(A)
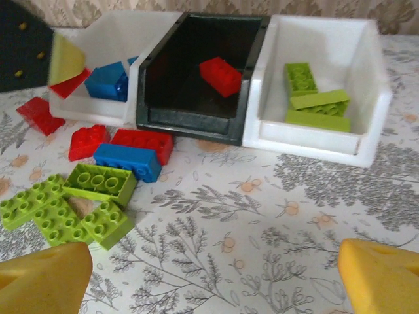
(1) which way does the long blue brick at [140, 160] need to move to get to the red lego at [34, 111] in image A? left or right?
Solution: left
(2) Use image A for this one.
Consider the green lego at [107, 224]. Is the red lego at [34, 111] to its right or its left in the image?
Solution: left
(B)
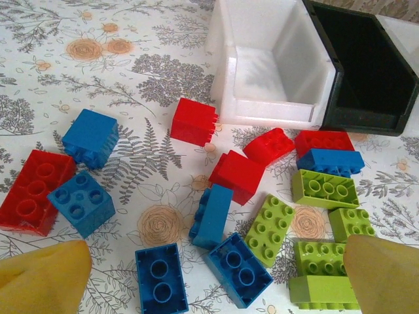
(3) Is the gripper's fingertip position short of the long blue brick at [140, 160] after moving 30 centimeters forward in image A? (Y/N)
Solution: N
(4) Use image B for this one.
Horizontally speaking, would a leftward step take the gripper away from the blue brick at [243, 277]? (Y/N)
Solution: Y
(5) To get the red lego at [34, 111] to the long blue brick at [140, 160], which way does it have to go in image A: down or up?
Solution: down
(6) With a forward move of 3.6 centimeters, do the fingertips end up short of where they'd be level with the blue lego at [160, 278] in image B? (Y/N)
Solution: Y
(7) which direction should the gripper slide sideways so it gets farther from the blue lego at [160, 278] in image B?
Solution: right
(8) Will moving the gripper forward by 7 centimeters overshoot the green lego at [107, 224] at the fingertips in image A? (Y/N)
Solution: N
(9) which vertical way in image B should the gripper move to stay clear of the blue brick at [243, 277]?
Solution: up
